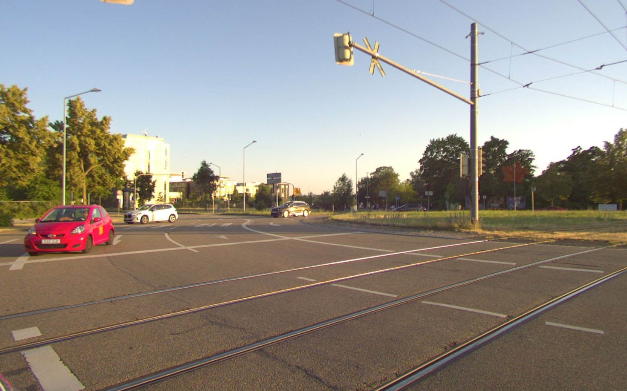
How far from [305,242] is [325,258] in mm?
4019

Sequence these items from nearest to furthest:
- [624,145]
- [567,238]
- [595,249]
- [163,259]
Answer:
[163,259]
[595,249]
[567,238]
[624,145]

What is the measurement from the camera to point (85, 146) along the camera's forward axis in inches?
1216

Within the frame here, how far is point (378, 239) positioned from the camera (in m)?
14.1

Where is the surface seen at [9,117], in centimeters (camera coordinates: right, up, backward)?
(-1916, 476, -2302)

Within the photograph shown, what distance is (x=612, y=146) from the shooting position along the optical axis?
6134cm

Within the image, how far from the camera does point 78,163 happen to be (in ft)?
103

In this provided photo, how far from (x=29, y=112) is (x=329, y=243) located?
74.4 ft

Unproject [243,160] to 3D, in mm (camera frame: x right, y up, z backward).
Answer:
(-10361, 5083, -55150)

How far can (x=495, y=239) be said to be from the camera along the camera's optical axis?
13.6 meters

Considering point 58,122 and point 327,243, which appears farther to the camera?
point 58,122

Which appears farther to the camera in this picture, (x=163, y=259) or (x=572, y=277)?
(x=163, y=259)

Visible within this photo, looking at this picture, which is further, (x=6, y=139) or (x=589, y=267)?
(x=6, y=139)

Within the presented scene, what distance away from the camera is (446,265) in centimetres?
854

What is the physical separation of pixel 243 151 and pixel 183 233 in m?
38.9

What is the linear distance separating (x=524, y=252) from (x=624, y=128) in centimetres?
6822

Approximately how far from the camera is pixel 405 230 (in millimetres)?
17030

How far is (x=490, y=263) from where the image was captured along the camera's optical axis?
8651 mm

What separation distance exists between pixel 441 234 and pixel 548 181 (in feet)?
201

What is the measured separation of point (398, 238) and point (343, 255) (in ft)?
15.0

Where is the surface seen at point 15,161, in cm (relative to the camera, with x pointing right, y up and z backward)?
(-1857, 208, -2281)

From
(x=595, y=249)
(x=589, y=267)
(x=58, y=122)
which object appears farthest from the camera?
(x=58, y=122)

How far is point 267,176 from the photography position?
44293 millimetres
